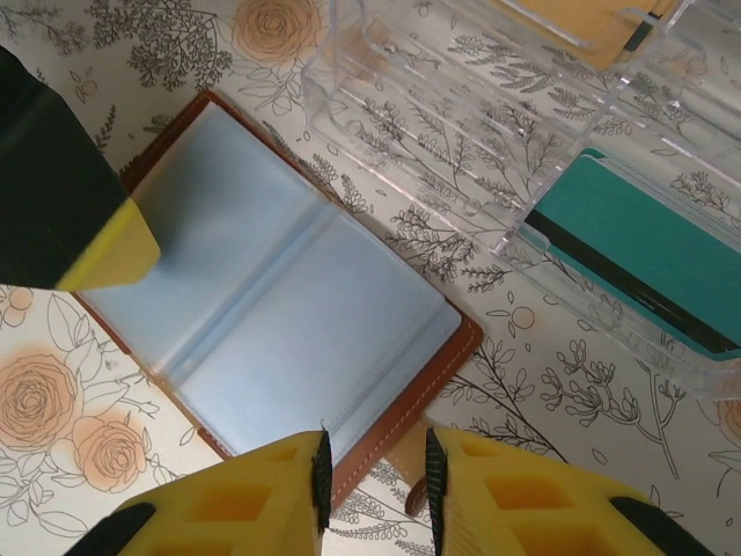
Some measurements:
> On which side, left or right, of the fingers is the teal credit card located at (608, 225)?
Right.
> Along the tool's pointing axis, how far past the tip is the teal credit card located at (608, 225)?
Approx. 7.0 cm.
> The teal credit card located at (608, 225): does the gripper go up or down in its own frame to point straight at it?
Up.
